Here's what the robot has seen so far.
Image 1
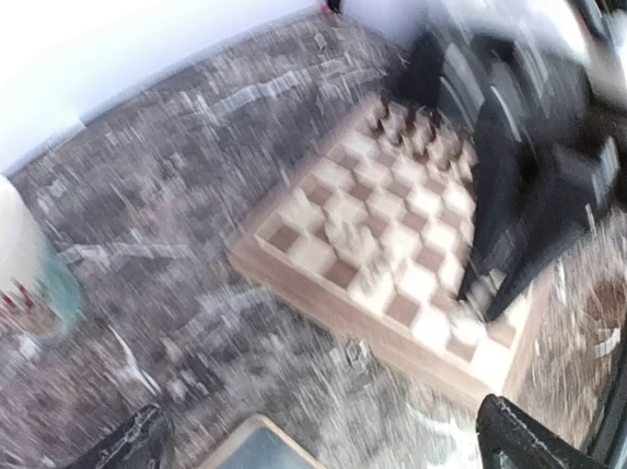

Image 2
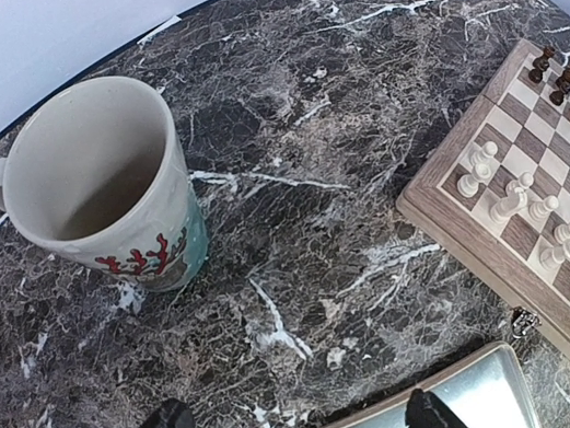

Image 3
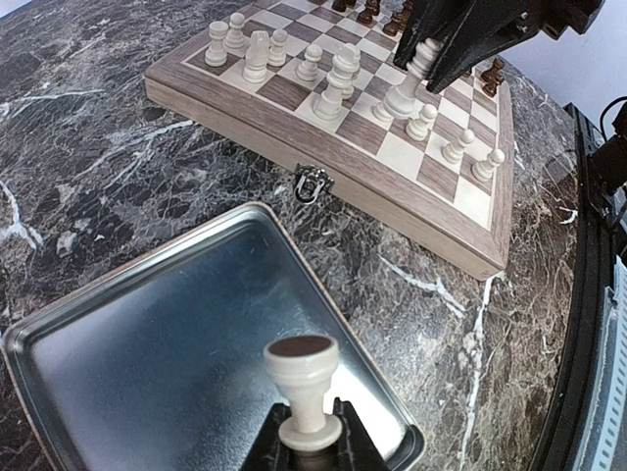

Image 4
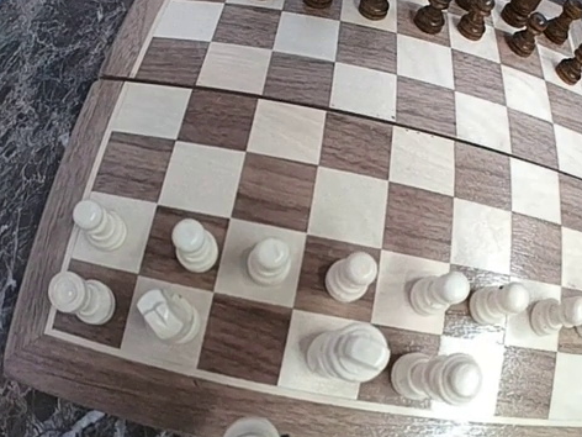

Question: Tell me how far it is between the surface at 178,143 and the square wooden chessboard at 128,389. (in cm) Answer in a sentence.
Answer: It comes to 10.3 cm.

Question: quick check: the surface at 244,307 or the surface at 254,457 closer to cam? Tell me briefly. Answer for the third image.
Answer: The surface at 254,457.

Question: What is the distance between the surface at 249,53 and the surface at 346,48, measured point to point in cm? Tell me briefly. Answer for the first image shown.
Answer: roughly 16.0 cm

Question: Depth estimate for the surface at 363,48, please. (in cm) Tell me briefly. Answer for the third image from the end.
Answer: Estimated at 36.2 cm.

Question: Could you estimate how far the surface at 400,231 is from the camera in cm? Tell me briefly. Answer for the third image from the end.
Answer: Maybe 28.6 cm.

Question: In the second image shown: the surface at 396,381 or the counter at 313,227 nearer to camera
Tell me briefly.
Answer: the surface at 396,381

